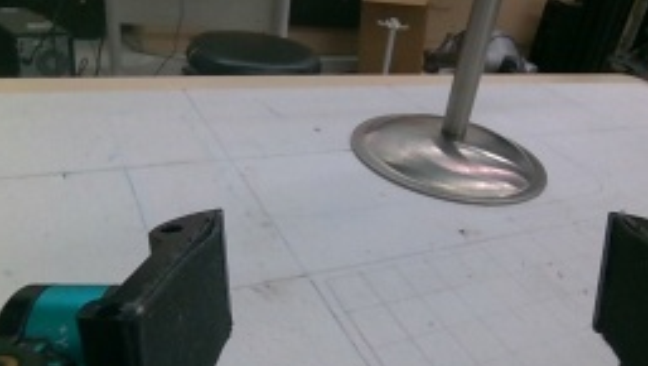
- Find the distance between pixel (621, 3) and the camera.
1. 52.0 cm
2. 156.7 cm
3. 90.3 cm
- 2
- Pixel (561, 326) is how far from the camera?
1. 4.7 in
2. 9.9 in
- 2
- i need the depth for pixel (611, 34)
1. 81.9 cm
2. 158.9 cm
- 2
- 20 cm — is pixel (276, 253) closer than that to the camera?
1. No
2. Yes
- 1
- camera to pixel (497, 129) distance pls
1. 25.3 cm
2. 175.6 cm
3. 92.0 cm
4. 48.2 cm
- 4
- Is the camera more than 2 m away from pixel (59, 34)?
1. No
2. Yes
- 1
